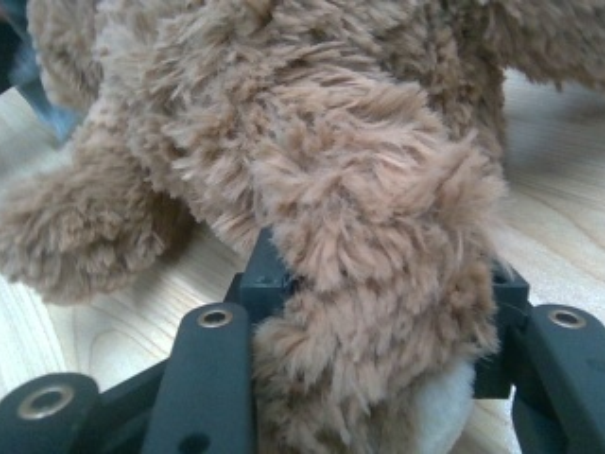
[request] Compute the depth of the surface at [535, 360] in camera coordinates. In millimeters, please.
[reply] 63 millimeters.
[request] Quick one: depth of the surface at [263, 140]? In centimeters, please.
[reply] 9.0 centimeters.
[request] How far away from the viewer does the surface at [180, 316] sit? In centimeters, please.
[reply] 16.8 centimeters.
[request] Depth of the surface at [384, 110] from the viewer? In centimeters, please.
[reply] 8.5 centimeters.
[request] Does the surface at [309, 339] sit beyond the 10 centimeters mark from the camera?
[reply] No.
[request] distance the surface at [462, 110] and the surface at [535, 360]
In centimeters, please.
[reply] 7.5 centimeters.
